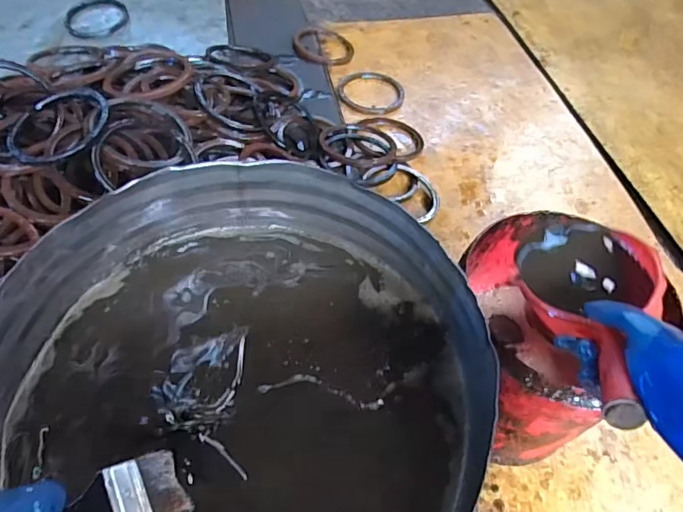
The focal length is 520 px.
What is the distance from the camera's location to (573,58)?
1639 mm

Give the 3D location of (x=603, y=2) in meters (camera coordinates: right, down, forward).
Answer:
(0.964, -0.931, 1.899)

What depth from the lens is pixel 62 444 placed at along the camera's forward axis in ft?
1.945

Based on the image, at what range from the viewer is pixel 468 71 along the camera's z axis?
62.89 inches

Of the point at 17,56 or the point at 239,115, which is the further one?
the point at 17,56

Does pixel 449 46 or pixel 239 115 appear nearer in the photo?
pixel 239 115

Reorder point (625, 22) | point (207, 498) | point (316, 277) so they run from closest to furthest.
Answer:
1. point (207, 498)
2. point (316, 277)
3. point (625, 22)

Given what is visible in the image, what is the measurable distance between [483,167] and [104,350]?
1002 mm

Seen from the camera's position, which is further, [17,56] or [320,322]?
[17,56]

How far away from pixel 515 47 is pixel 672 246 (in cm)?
86.6

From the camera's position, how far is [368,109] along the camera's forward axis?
1466 mm

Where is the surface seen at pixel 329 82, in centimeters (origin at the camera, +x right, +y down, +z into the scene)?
(-3.4, -51.0, 152.4)

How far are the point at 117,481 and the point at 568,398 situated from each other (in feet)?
1.681

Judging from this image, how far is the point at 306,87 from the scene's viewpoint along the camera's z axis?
1.473m

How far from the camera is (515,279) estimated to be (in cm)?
63.1

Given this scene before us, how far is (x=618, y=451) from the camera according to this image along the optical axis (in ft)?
2.899

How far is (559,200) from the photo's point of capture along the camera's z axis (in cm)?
124.7

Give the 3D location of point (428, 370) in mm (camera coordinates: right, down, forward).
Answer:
(114, 151, 681)

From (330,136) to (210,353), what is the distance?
2.550ft

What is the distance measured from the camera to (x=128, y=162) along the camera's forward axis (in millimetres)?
1020

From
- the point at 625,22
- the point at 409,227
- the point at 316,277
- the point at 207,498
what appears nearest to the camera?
the point at 207,498

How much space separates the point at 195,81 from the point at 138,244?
57.3 centimetres

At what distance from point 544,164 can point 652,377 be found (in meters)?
0.989
